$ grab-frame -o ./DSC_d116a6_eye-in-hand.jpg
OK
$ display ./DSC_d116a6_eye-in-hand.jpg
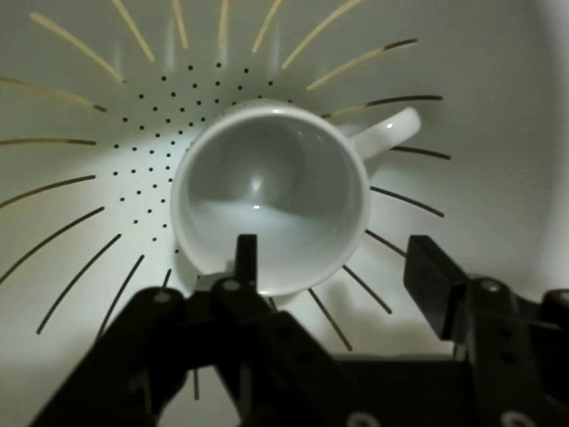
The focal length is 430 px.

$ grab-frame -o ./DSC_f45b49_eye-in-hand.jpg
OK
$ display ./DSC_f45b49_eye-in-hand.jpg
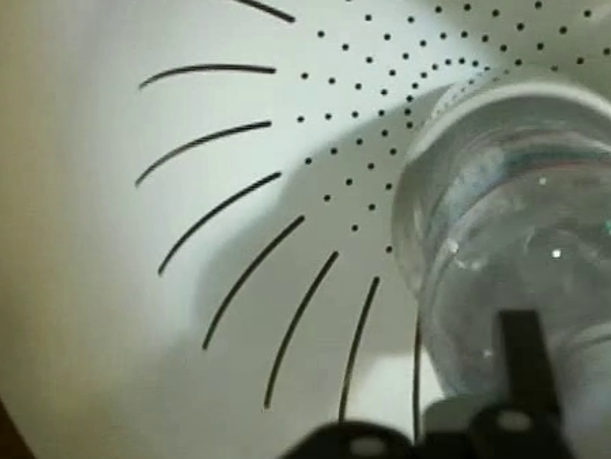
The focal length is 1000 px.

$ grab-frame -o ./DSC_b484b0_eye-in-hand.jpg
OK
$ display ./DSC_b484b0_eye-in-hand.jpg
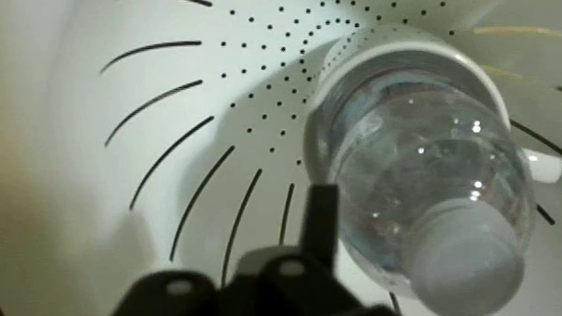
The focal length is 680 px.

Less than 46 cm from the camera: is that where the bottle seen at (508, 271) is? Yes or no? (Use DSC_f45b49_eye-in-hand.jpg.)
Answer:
yes
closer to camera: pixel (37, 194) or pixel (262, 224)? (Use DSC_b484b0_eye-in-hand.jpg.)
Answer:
Pixel (37, 194) is the nearer one.
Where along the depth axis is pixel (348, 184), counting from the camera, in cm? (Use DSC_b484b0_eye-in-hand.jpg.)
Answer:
Depth: 20.0 cm.
